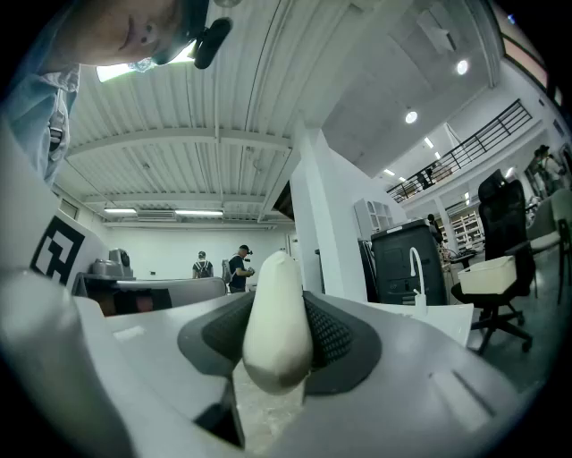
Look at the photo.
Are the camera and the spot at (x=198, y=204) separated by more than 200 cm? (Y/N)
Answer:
Y
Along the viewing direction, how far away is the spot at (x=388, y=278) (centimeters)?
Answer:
92.0 cm
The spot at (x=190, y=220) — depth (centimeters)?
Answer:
368.3 cm
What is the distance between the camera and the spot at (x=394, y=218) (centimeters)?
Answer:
279.7 cm
